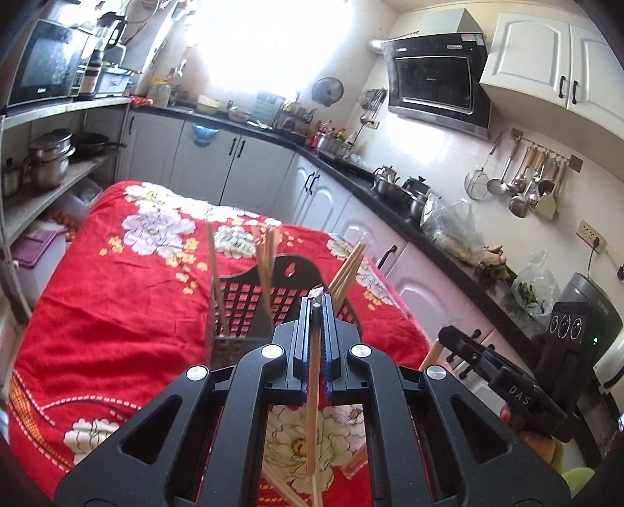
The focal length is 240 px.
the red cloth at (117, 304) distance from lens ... 253 mm
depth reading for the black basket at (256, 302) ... 282 mm
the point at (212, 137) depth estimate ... 1313 mm
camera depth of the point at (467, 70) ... 775 mm
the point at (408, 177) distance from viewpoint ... 1425 mm
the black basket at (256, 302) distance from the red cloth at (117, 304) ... 211 mm
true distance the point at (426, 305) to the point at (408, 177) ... 1060 mm
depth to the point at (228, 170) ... 1537 mm
